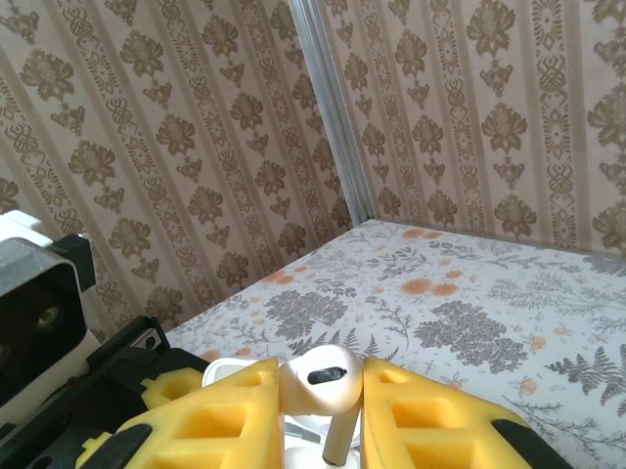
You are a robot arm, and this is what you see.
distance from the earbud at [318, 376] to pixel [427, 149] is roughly 65 cm
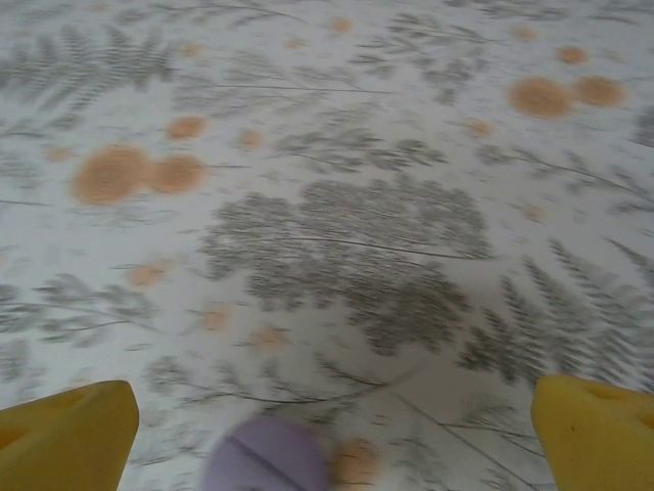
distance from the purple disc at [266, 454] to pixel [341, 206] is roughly 13 cm
